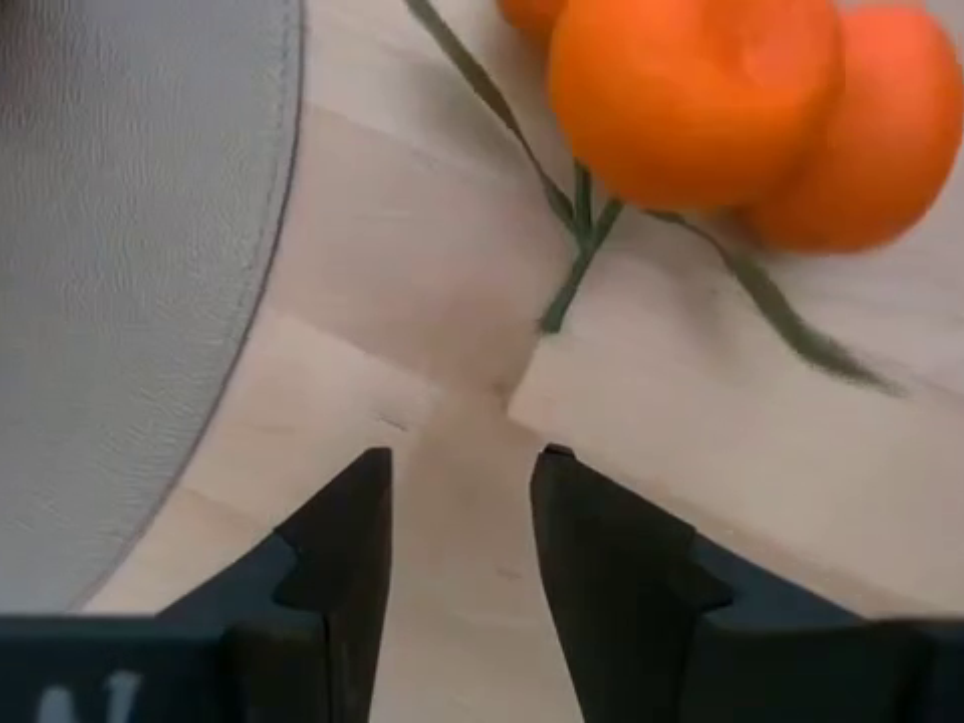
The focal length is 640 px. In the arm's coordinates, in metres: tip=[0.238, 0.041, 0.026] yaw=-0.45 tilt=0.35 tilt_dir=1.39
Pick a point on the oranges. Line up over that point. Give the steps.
Oranges: at (750, 105)
Where the gripper would land: (472, 434)
Error right in the image ≈ 0.040 m
Error up in the image ≈ 0.056 m
Image right, in the arm's axes = (cos(yaw), sin(yaw)) = (cos(-0.45), sin(-0.45)) = (0.900, -0.435)
Image up, in the arm's axes = (-sin(yaw), cos(yaw)) = (0.435, 0.900)
Move = error right × image right + error up × image up = 0.040 × (0.900, -0.435) + 0.056 × (0.435, 0.900) = (0.060, 0.033) m
Target = tip + move = (0.238, 0.041) + (0.060, 0.033) = (0.298, 0.074) m
Length of the move = √(0.060² + 0.033²) = 0.068 m
Lined up already (within 0.02 m)? 0.068 ≥ 0.02, so no
